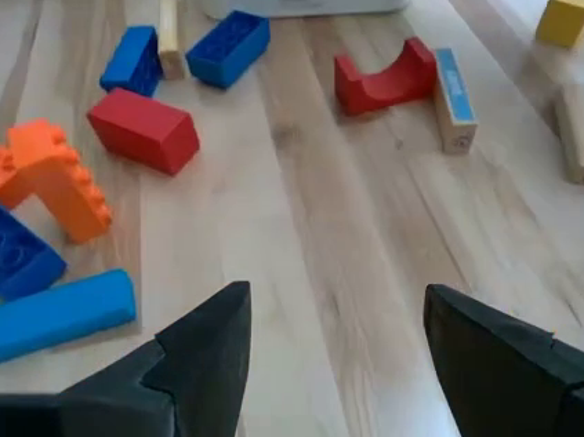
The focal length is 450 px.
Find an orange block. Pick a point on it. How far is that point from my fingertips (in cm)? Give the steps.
Where the fingertips would meet: at (344, 300), depth: about 10.9 cm
Orange block: at (54, 173), depth: about 21.5 cm
Ahead = object depth - fingertip depth = 21.5 - 10.9 = 10.6 cm
Right of the fingertips: about -13.0 cm
Down from the fingertips: about -4.4 cm
Straight-line distance = sqrt(ahead^2 + right^2 + down^2) = sqrt(10.6^2 + (-13.0)^2 + (-4.4)^2) = 17.3 cm
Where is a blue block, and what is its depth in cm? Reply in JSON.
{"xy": [8, 257], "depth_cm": 23.0}
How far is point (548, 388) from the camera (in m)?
0.06
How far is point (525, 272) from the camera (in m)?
0.23
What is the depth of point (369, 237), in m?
0.24
